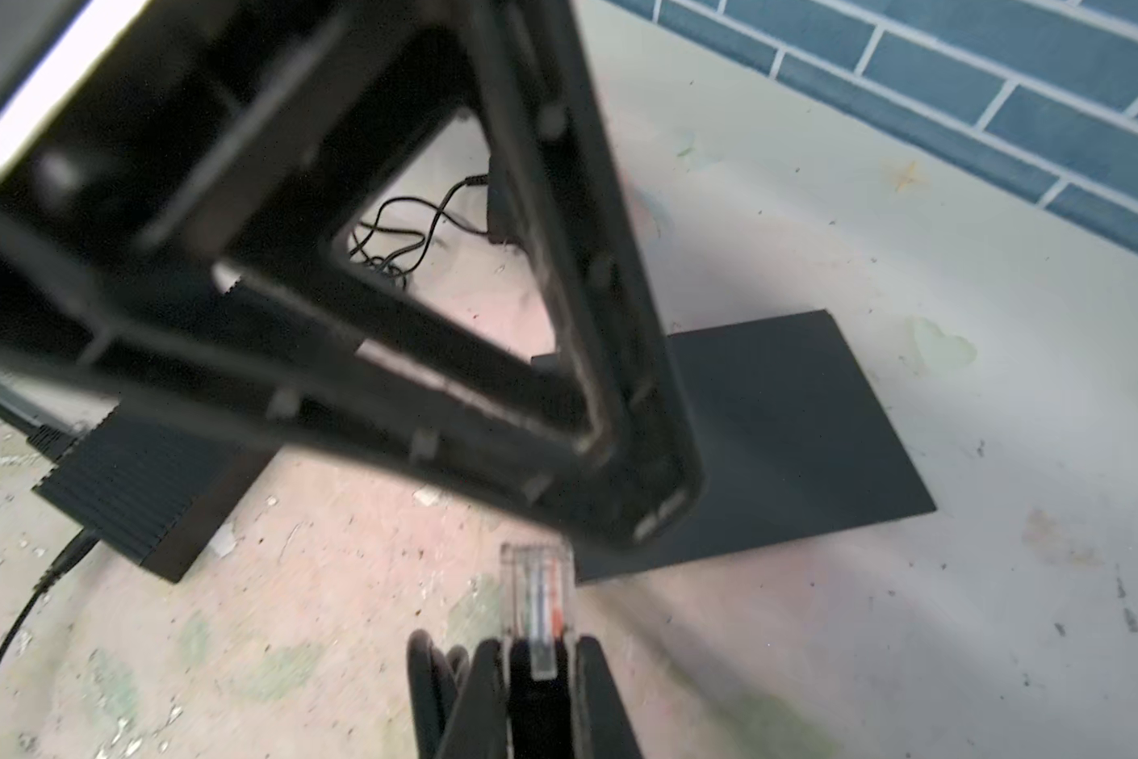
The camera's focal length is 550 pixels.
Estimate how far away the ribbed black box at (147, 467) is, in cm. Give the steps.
Real size: about 7.1 cm
Opposite edges: (94, 428), (223, 523)
Apparent size = sqrt((223 - 94)^2 + (523 - 428)^2) = 160 px
Distance from the camera = focal length * real size / apparent size = 550 * 7.1 / 160 = 24.4 cm
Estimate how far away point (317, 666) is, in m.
0.224
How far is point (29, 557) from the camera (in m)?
0.245
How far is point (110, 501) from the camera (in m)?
0.230
